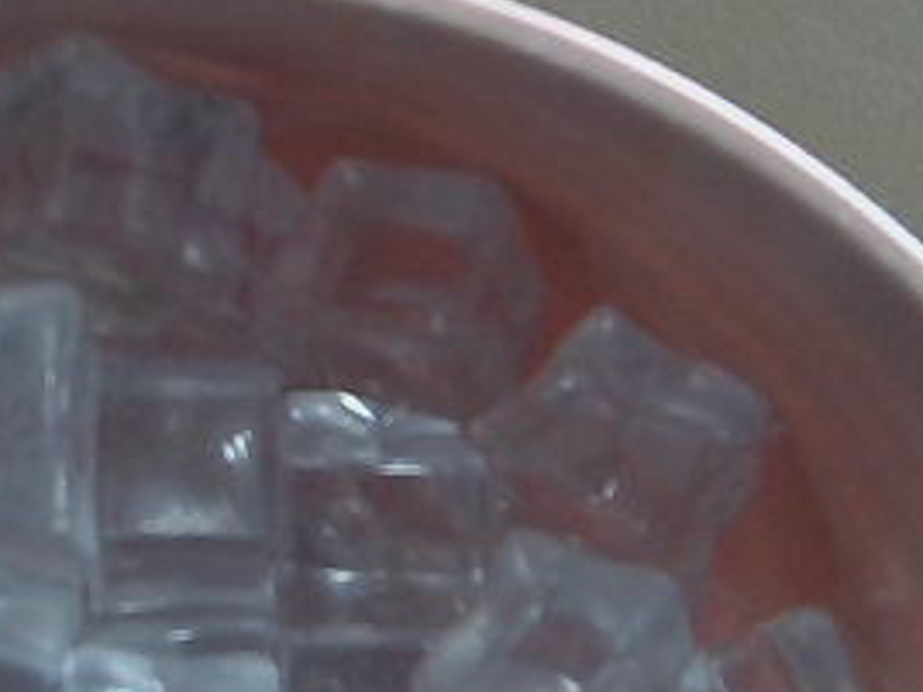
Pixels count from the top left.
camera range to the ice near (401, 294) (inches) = 6.8
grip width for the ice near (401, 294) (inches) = 1.2
